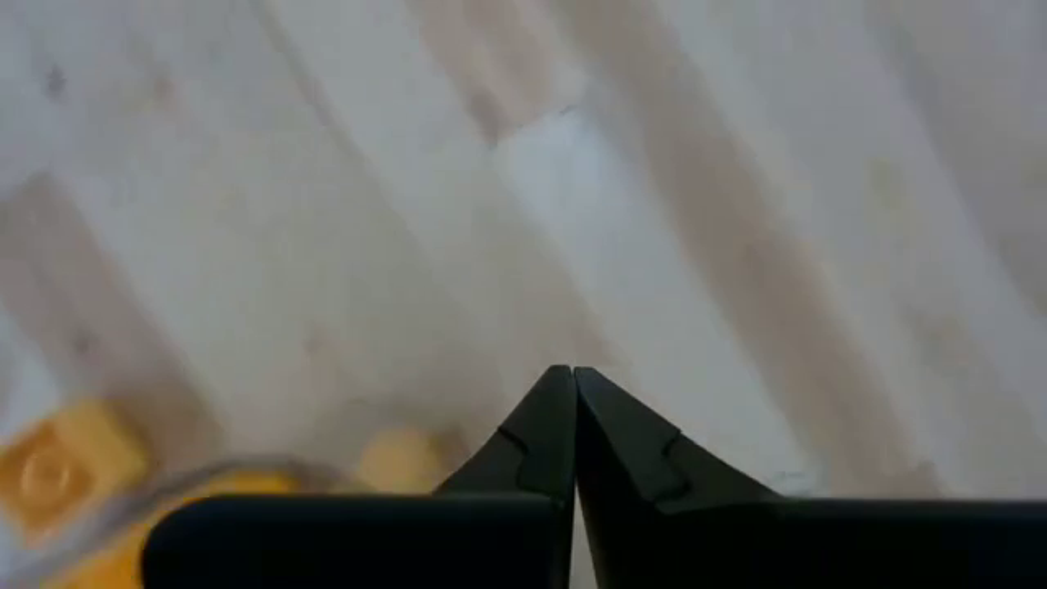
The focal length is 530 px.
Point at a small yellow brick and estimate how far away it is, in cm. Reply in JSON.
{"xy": [74, 460], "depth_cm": 17.1}
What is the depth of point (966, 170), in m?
0.213
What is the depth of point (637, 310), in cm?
20.4
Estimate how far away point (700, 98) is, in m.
0.205
